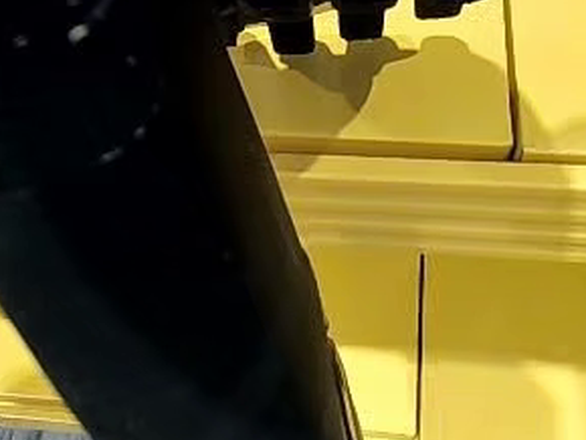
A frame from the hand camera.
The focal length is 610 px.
The spot at pixel 479,55 is how far from the camera (centimeters)? Number only.
Answer:
20.7
Find the distance between the spot at pixel 384,170 and the camera. (Unit: centimeters) Number only.
Answer:
21.0
I'm trying to figure out if the spot at pixel 496,23 or the spot at pixel 251,388 is closer to the camera. Which?
Answer:
spot at pixel 251,388
Is the spot at pixel 112,422 nearer to the point the photo was taken from than the spot at pixel 568,71?
Answer:
yes
